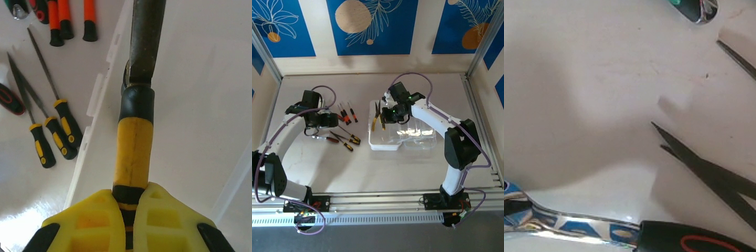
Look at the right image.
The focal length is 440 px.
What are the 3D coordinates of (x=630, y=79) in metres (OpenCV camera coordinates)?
(0.001, -0.022, 0.208)

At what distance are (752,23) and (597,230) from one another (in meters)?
0.12

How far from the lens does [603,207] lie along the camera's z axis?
212 millimetres

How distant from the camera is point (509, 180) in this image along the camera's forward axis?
21.2 cm

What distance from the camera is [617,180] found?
0.691 ft

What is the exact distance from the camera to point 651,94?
20.8 cm

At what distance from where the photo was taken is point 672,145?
20.8 centimetres

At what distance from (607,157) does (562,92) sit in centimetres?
3.7

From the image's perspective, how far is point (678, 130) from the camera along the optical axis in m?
0.21

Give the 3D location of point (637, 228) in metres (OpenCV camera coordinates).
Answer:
(0.004, 0.046, 0.200)

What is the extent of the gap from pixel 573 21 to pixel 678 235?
0.11 metres

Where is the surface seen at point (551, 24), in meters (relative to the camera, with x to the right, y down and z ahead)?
(-0.035, -0.047, 0.208)

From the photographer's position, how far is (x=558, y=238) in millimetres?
201

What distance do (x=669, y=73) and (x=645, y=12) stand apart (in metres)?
0.03

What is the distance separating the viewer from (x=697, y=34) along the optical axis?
20.6cm

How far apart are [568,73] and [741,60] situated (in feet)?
0.27

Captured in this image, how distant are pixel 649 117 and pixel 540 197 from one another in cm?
6.3

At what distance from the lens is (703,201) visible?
21.0 centimetres
